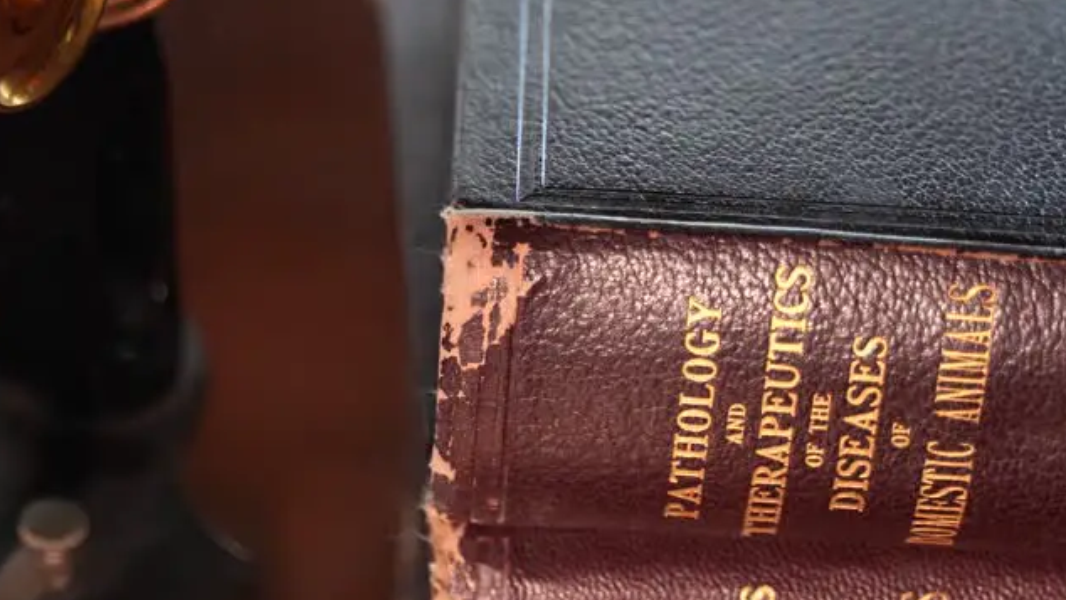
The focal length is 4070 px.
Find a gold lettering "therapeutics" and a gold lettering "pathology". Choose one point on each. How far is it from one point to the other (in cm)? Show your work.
Gold lettering "therapeutics": pixel (781, 399), depth ~ 53.1 cm
Gold lettering "pathology": pixel (695, 412), depth ~ 53.3 cm
Difference across the image ~ 1.1 cm
Depth difference = 53.3 - 53.1 = 0.2 cm
Distance = sqrt(difference across the image**2 + depth difference**2) = sqrt(1.1**2 + 0.2**2) = 1.1 cm
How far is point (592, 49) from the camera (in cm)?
56.9
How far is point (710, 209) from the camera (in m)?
0.530
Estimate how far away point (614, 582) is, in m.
0.551
